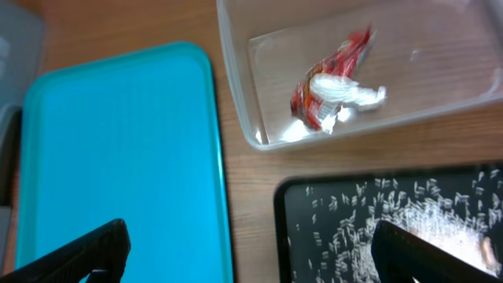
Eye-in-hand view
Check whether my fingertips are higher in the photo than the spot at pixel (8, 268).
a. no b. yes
b. yes
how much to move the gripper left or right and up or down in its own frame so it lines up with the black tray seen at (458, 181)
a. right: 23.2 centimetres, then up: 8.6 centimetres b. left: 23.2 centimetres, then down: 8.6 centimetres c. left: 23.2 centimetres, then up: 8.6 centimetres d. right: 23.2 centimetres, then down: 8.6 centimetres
d. right: 23.2 centimetres, then down: 8.6 centimetres
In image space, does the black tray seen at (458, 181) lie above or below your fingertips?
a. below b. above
b. above
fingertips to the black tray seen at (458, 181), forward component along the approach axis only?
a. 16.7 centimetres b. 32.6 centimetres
a. 16.7 centimetres
